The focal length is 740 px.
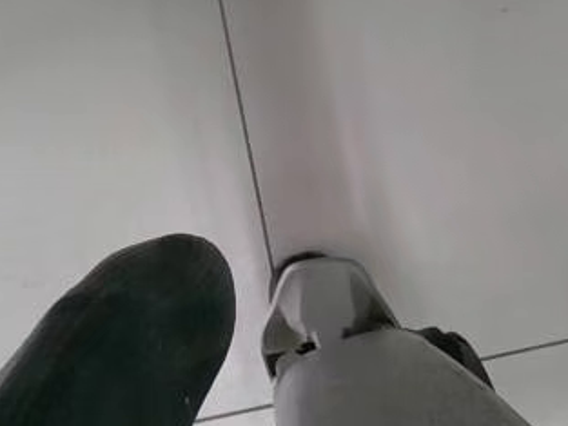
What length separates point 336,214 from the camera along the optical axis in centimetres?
64.7

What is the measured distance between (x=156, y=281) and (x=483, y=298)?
0.59 m

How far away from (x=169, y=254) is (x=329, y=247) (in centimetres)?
55.8

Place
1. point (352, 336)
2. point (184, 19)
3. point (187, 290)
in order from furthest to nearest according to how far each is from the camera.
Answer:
1. point (184, 19)
2. point (352, 336)
3. point (187, 290)

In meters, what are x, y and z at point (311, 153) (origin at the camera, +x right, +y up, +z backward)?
(0.025, 0.052, -0.644)

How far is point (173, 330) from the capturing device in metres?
0.09

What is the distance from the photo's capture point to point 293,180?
2.120 feet

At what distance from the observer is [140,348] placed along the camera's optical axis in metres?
0.08

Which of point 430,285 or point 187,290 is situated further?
point 430,285

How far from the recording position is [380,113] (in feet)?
2.10

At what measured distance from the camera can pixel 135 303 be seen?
81 millimetres

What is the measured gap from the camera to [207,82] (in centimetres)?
64.3

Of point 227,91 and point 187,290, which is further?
point 227,91

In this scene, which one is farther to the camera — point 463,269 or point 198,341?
point 463,269

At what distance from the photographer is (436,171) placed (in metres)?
0.64

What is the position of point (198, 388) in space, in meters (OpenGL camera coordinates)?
(-0.010, -0.022, -0.094)

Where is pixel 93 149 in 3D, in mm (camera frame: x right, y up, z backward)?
(-157, 53, -649)

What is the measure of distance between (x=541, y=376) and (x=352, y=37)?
1.127 feet

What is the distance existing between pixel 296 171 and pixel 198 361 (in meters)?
0.56

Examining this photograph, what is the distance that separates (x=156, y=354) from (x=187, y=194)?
1.881 ft

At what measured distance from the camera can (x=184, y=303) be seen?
0.09 metres

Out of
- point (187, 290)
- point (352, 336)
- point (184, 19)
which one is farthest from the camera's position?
point (184, 19)

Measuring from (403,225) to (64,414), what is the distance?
593 mm
